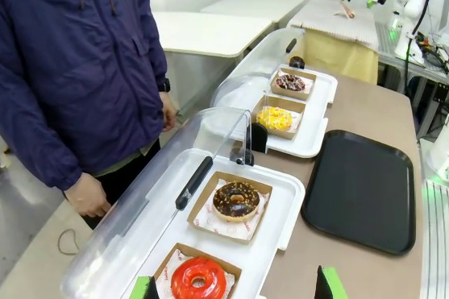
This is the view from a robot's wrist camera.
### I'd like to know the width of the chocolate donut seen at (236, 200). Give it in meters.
0.091

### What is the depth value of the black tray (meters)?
0.614

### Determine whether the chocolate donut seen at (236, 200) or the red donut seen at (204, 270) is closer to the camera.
red donut

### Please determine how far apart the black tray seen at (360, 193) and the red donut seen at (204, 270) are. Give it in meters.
0.400

